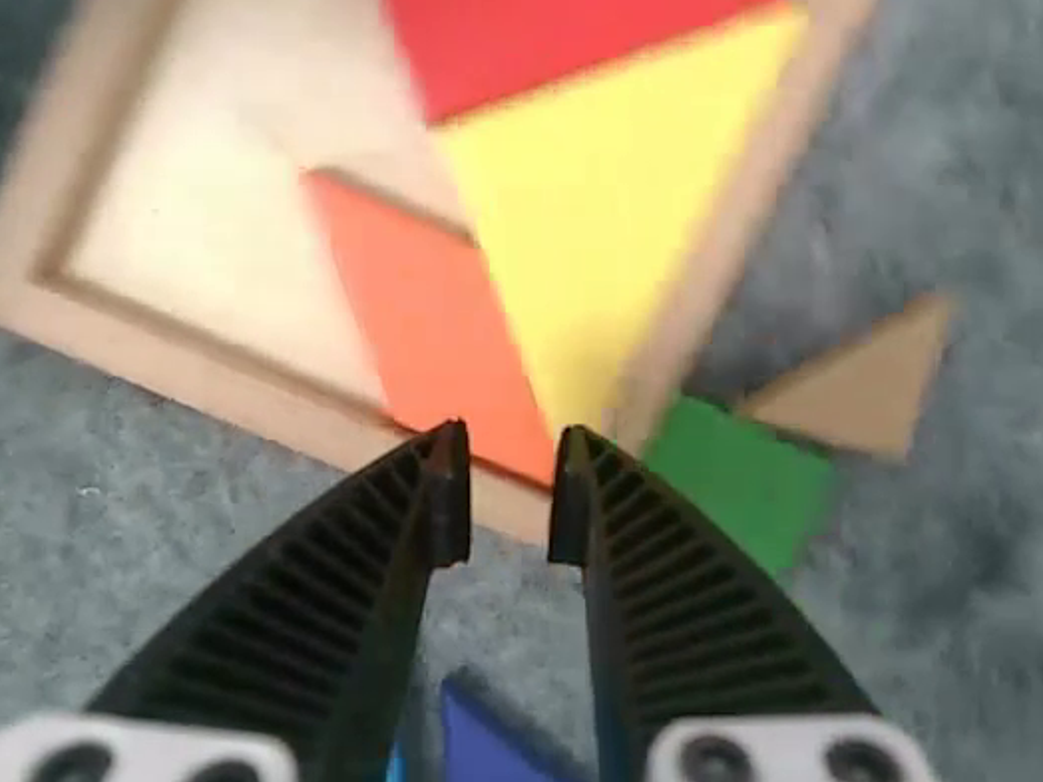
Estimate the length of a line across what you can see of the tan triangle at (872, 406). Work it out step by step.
True size ≈ 2.4 cm
Opposite edges: (839, 347), (901, 456)
Size in pixels = √((901 − 839)² + (456 − 347)²) = 125 px
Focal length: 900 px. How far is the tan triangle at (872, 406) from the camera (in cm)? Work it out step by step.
Depth = focal length × true size ÷ size in pixels = 900 × 2.4 ÷ 125 = 17.3 cm
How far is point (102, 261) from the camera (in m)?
0.158
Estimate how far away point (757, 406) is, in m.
0.168
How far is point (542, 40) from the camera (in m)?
0.156
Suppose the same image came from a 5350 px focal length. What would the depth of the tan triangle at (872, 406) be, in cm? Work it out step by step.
Depth = focal length × true size ÷ size in pixels = 5350 × 2.4 ÷ 125 = 102.7 cm
